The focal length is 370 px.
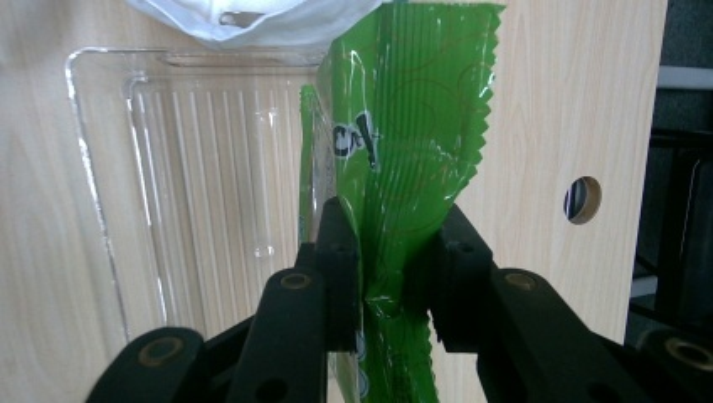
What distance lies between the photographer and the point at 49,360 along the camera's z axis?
243 millimetres

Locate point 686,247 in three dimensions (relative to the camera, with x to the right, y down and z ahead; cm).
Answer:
(70.6, 10.0, 77.4)

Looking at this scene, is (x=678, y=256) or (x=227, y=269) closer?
(x=227, y=269)

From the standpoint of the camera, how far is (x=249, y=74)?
0.814 ft

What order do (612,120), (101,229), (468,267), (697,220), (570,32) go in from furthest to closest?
(697,220) > (612,120) > (570,32) > (101,229) > (468,267)

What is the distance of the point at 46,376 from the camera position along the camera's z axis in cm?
24.4

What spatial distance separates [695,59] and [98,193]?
163.9 cm

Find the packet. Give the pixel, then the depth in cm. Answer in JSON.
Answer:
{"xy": [396, 168], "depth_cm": 6.5}

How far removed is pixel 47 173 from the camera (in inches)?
8.84

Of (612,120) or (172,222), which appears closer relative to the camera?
(172,222)

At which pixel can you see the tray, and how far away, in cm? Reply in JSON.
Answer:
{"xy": [209, 168], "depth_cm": 25.2}

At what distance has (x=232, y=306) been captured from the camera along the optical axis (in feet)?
0.903

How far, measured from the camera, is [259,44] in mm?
176

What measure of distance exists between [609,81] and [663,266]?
71.1 centimetres

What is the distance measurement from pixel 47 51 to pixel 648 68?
19.38 inches

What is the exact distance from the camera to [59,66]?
0.709ft

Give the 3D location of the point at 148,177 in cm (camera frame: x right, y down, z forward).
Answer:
(-13.7, -1.6, 24.1)

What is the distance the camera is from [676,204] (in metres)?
0.783

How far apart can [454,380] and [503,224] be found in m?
0.161
